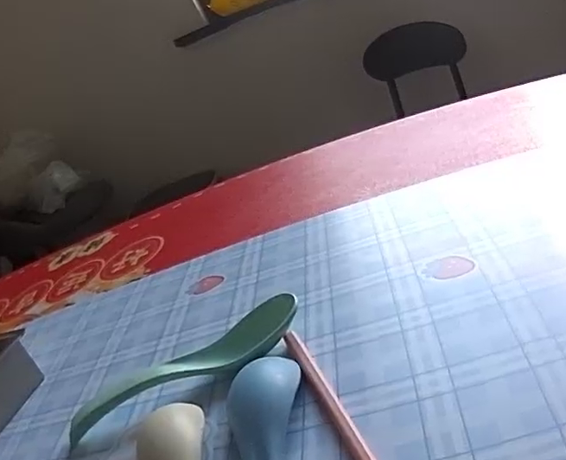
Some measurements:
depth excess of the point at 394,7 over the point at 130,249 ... 649 millimeters
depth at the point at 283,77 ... 1270 millimeters
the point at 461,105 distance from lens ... 562 millimeters
